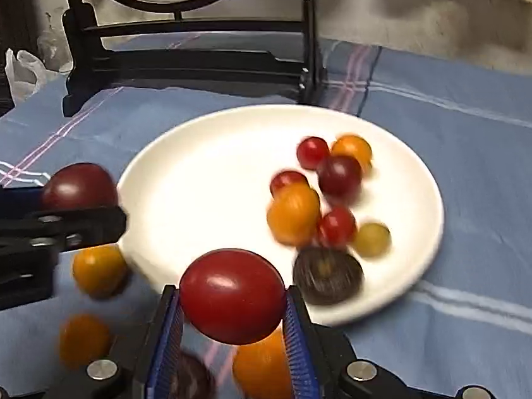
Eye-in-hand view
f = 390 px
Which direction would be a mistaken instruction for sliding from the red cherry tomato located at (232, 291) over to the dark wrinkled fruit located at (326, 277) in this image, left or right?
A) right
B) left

B

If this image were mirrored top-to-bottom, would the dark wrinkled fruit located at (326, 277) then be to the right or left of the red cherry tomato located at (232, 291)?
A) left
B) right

B

